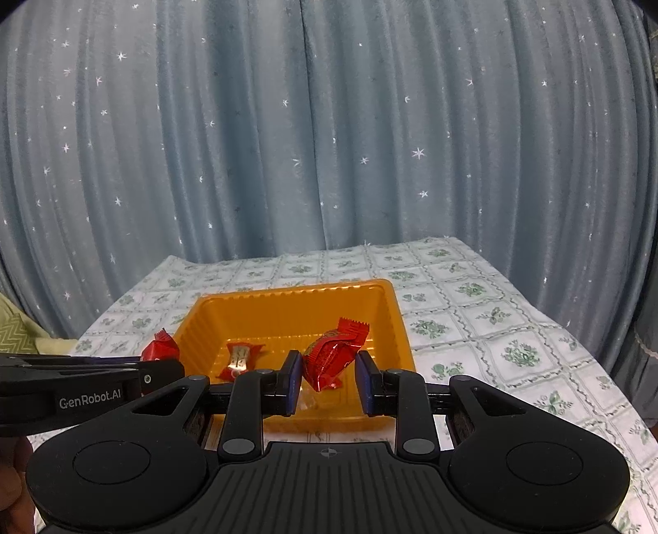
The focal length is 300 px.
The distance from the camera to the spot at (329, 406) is 313 mm.
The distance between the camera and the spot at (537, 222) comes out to 731 mm.
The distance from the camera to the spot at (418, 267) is 593 mm.
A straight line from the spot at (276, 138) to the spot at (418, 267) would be 423 mm long.
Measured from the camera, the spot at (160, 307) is 562 mm away.
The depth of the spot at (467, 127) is 680 mm.
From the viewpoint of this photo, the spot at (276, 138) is 637 mm away.
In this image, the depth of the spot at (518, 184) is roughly 739 mm.
